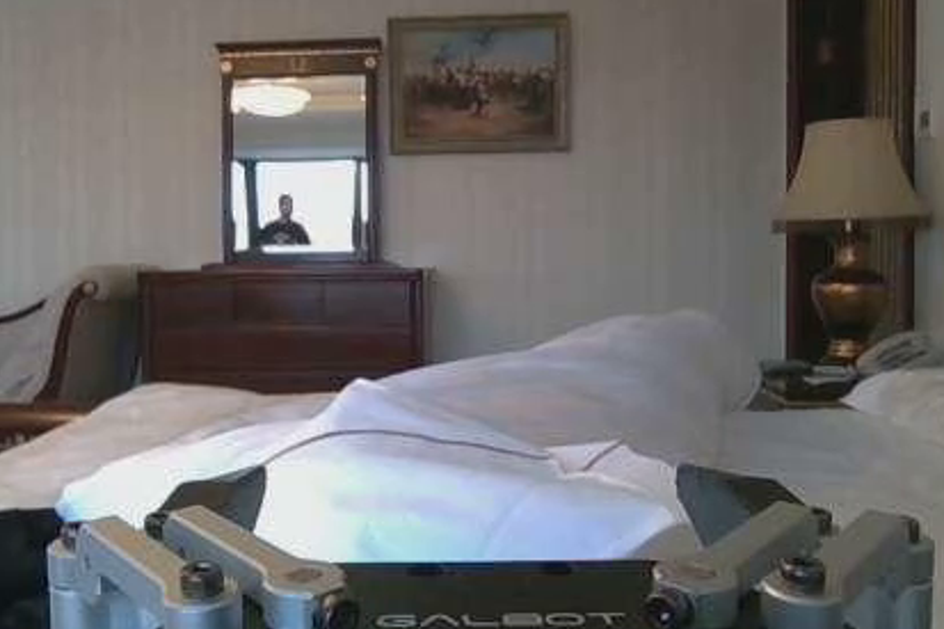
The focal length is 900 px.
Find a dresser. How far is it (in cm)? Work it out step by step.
Pixel: (261, 328)
Opposite edges: (142, 328), (424, 328)
Span in pixels = 424 - 142 = 282 px
True span ≈ 114.5 cm
Distance = focal length × true span / span in pixels = 900 × 114.5 / 282 = 365.4 cm
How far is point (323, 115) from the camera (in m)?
4.002
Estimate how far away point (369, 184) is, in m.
3.989
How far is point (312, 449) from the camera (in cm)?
55.2
